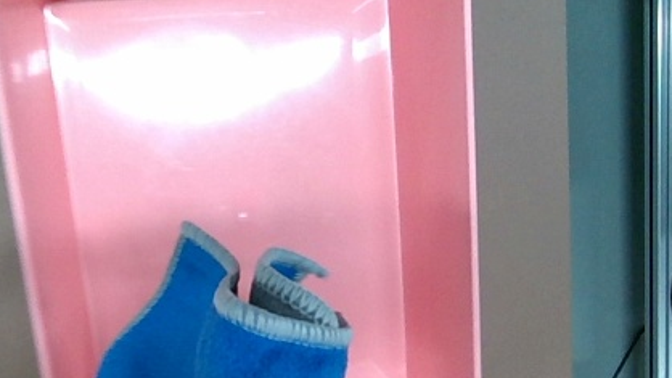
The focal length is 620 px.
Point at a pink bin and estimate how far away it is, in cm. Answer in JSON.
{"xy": [254, 78], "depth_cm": 40.2}
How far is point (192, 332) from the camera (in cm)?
19.8
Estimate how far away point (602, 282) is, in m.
1.245
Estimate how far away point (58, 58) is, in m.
0.382
